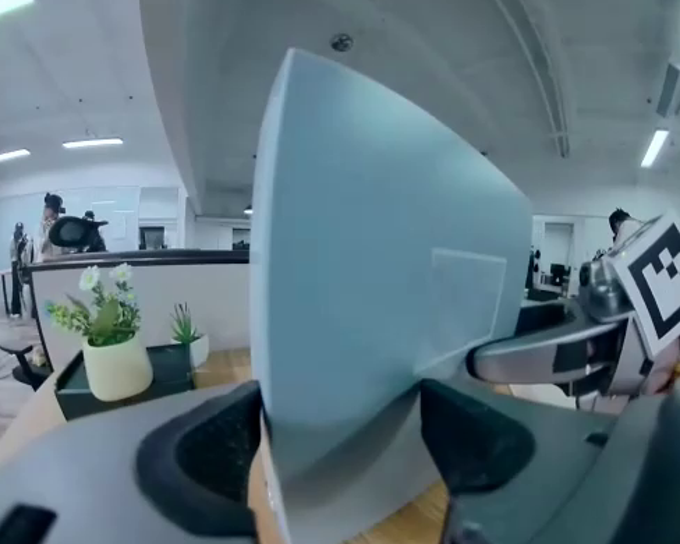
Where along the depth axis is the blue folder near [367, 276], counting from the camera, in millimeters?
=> 67 mm
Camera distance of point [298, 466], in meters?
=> 0.065 m
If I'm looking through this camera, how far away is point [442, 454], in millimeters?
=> 59 mm
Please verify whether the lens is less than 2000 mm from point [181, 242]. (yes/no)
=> No
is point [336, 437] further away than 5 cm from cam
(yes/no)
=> Yes
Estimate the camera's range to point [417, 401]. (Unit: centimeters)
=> 9.0 cm
